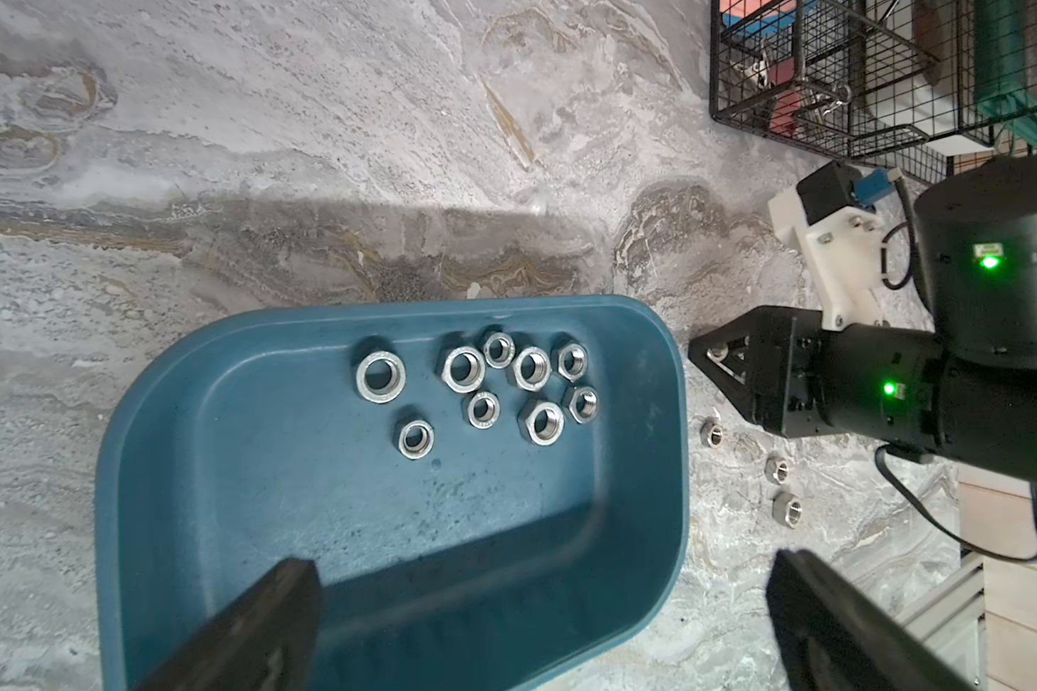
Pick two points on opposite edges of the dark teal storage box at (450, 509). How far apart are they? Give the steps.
Actual size ≈ 24.6 cm
Endpoints: (95, 524), (688, 499)
Apparent size = √((688 - 95)² + (524 - 499)²) = 594 px
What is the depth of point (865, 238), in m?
0.271
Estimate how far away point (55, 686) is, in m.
0.184
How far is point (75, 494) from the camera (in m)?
0.188
